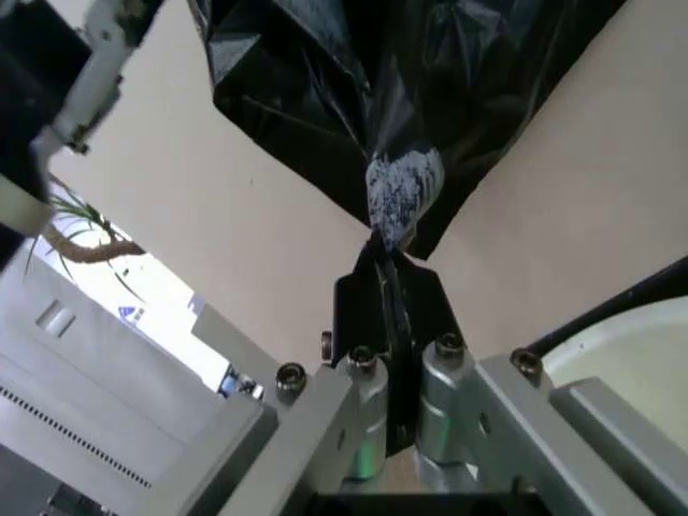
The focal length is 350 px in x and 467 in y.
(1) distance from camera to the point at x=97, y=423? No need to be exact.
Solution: 1.06 metres.
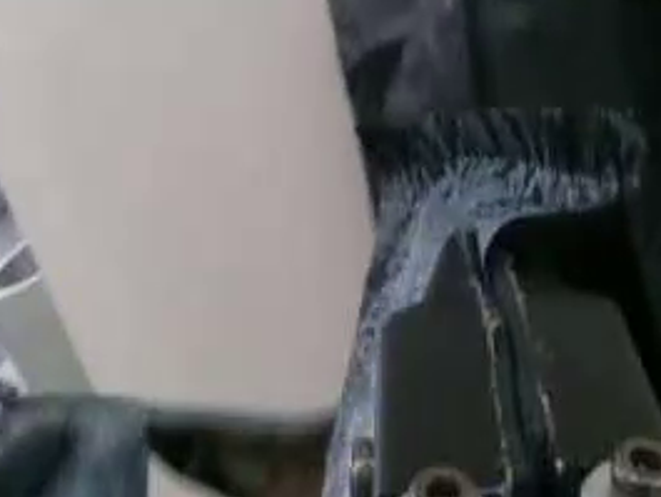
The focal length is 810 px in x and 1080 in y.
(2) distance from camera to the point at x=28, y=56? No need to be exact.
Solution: 0.71 metres.
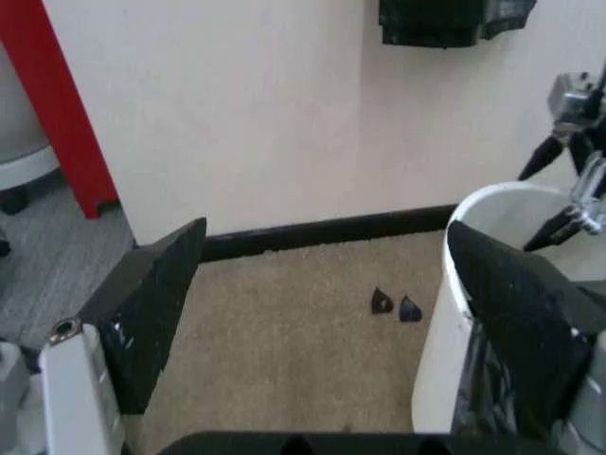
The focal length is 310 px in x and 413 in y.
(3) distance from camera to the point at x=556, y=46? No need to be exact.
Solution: 0.53 metres.
